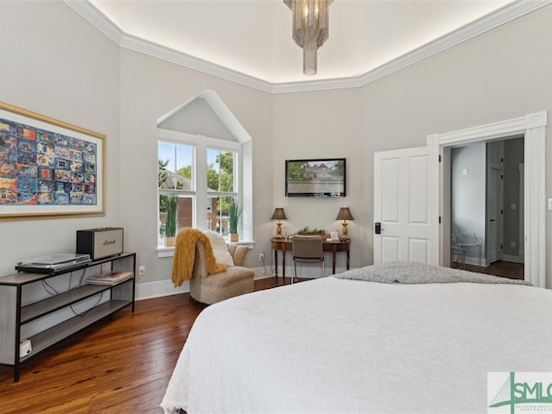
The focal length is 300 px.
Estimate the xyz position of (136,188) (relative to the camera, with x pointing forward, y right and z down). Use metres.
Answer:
(3.60, -1.67, -0.22)

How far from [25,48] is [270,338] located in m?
2.92

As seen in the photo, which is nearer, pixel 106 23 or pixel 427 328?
pixel 427 328

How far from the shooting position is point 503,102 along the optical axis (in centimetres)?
300

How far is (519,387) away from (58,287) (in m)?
3.18

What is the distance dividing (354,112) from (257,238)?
7.96 ft

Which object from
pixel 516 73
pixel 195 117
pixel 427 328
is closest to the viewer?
pixel 427 328

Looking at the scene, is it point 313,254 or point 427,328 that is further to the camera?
point 313,254

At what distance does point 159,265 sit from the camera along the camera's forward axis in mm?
3796

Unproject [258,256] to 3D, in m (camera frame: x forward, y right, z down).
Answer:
(4.72, -0.27, 0.78)

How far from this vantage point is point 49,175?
2582 mm

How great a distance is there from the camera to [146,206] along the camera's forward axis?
145 inches

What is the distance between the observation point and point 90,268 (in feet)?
10.0

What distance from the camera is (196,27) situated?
3.87 m

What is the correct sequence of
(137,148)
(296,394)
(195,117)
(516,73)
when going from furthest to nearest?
(195,117) > (137,148) > (516,73) > (296,394)

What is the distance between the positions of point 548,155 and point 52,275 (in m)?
4.21

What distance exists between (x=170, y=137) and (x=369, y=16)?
10.5ft

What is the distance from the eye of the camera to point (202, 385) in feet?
3.58

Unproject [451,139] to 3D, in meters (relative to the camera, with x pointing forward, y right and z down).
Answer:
(3.45, 2.02, -0.78)

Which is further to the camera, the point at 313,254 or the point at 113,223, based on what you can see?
the point at 313,254

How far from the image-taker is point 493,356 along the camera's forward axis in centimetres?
90

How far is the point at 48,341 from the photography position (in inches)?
87.5

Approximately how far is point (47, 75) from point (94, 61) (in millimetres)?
657
